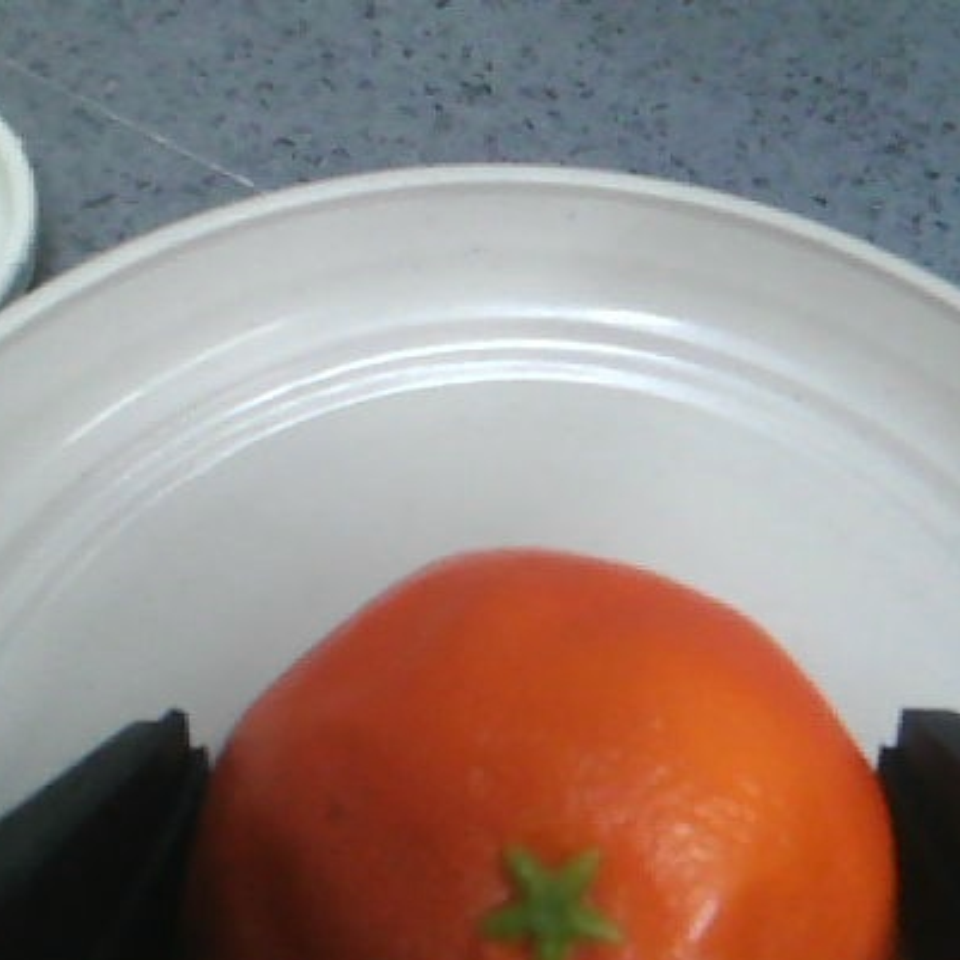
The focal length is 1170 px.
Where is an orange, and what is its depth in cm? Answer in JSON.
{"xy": [544, 872], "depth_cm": 8.5}
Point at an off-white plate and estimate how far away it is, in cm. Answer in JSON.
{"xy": [319, 389], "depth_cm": 16.7}
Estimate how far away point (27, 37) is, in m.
0.210
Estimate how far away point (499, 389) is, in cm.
17.3
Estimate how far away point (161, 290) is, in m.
0.159
